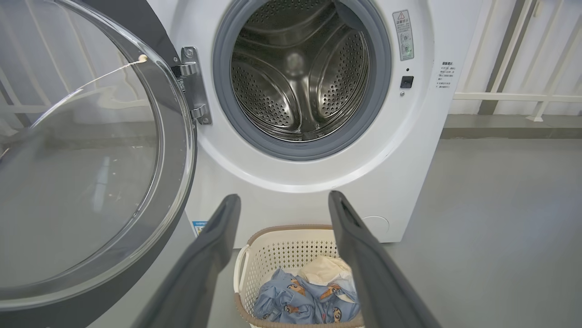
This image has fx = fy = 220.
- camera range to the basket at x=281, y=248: 0.557 metres
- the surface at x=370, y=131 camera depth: 0.464 metres
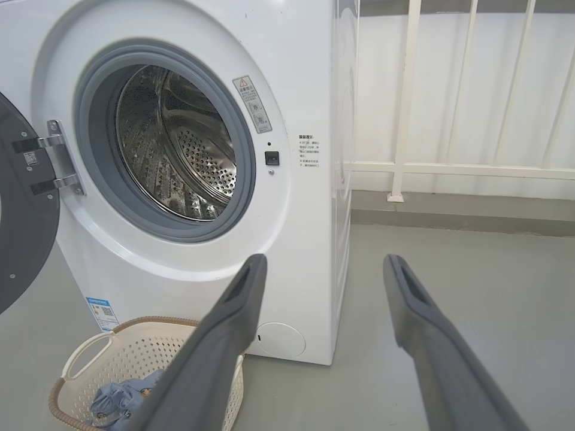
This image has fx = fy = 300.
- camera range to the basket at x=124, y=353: 0.598 metres
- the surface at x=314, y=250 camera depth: 0.474 metres
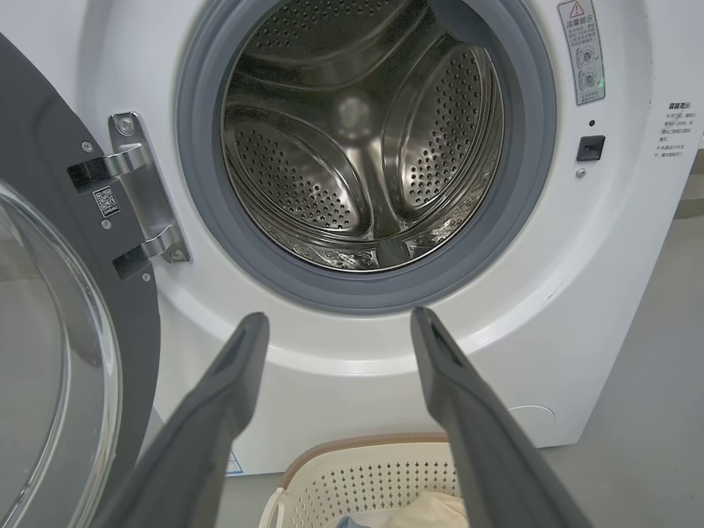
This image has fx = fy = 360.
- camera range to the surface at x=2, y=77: 0.182 metres
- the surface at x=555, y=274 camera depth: 0.368 metres
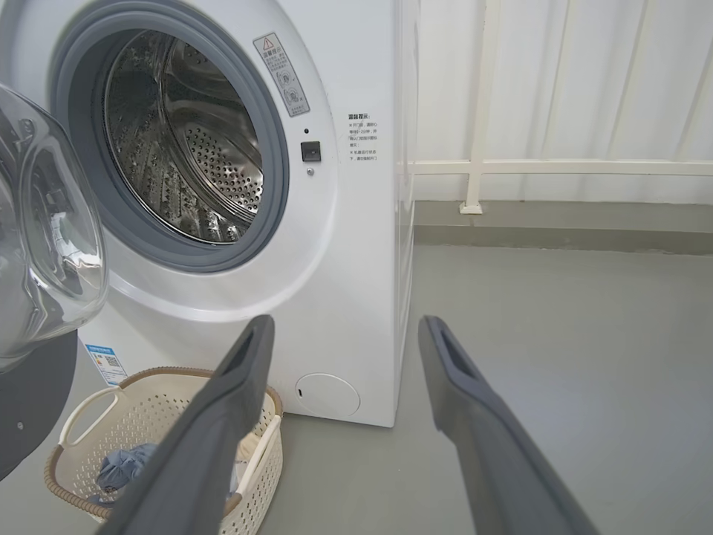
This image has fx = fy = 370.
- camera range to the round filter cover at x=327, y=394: 0.568 metres
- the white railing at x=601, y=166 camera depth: 1.069 metres
